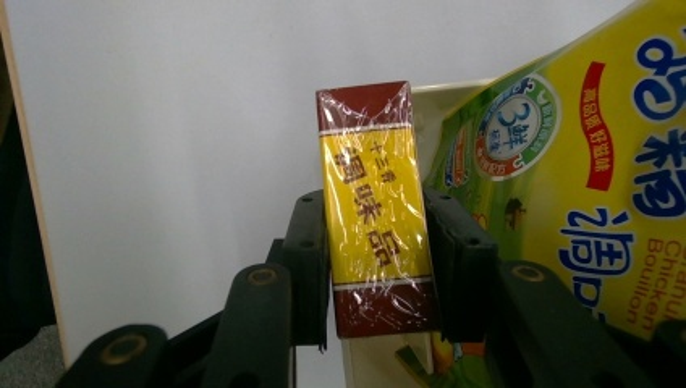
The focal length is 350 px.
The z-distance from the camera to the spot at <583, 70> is 4 inches.
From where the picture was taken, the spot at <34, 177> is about 8 inches away.
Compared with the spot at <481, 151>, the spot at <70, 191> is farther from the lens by 2 inches.
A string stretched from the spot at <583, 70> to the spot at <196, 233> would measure 8 inches.
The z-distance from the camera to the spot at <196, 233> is 8 inches.
